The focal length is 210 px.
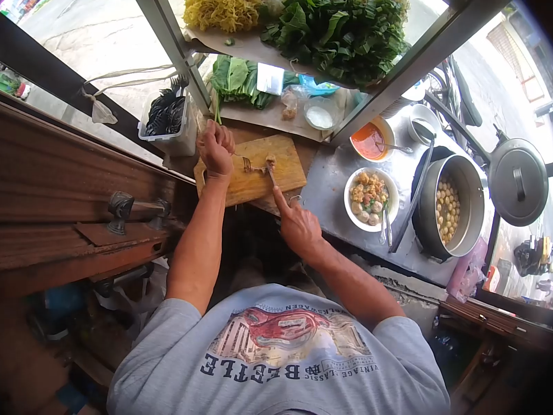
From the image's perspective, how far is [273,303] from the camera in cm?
41.6

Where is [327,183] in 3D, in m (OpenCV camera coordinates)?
(0.143, -0.066, 0.577)

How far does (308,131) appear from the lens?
1.802 feet

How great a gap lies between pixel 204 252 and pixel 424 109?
82.8 cm

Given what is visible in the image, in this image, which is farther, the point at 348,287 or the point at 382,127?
the point at 382,127

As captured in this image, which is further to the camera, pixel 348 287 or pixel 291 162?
pixel 291 162

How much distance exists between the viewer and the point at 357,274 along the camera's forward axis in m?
0.379

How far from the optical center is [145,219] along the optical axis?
37.0cm

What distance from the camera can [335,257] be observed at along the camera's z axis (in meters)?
0.403

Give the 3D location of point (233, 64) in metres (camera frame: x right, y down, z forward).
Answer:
(-0.105, -0.379, 0.462)

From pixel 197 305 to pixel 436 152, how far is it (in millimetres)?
766

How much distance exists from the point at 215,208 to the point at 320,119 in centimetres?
35.9

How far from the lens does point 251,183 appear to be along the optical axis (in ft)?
1.766

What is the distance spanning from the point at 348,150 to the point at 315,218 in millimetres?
262

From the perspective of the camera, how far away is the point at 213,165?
36.9 centimetres

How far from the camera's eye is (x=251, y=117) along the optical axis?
20.96 inches

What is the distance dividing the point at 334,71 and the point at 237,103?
331mm

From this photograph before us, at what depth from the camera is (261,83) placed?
0.487 m

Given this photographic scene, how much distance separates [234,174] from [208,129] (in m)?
0.194

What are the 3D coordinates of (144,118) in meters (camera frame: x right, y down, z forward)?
(-0.281, -0.194, 0.367)
